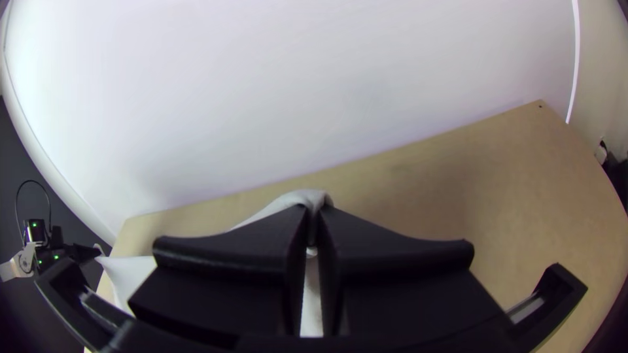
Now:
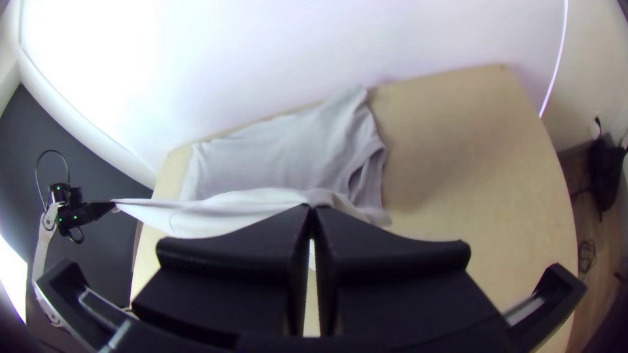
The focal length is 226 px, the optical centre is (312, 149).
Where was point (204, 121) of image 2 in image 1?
[158, 190]
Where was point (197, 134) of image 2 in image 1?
[153, 204]
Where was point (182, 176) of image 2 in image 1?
[133, 254]
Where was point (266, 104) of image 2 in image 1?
[232, 177]
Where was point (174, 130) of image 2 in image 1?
[129, 195]
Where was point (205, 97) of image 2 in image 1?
[157, 159]
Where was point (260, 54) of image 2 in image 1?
[222, 102]
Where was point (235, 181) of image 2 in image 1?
hidden
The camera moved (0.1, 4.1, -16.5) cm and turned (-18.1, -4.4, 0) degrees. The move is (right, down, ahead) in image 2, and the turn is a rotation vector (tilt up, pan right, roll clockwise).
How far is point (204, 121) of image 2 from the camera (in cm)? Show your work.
Match in image 1: (158, 190)
Lens distortion: too large to triangulate
Depth ≈ 66.5 cm
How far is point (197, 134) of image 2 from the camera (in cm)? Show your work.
Match in image 1: (153, 204)
Lens distortion: too large to triangulate
Depth ≈ 72.6 cm
